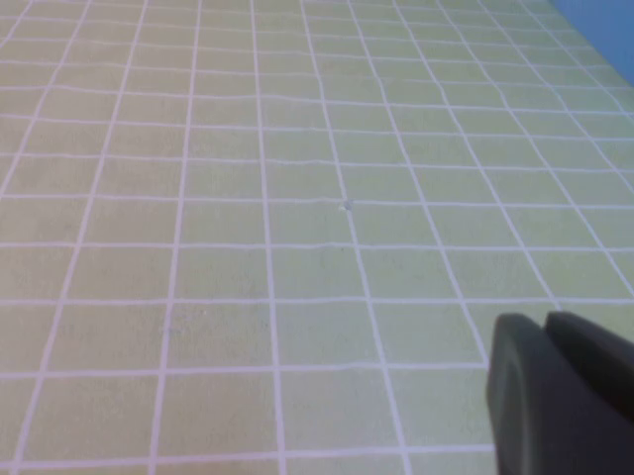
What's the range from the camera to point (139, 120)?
~40.9 cm
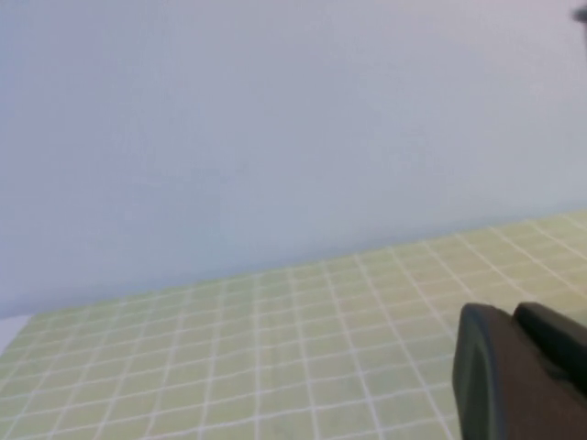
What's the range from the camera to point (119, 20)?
~66.7 cm
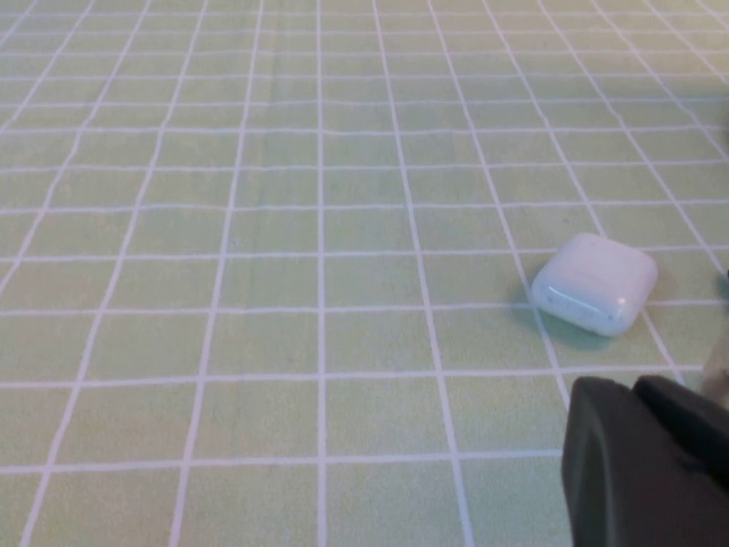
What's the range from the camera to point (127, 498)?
~23.8 cm
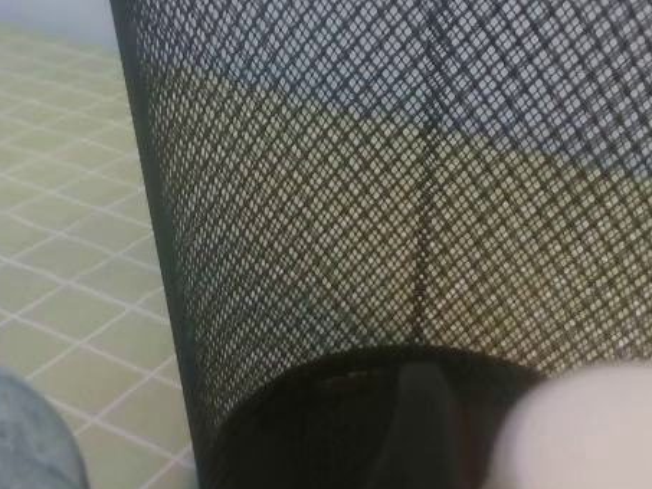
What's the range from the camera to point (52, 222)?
~55.7 cm
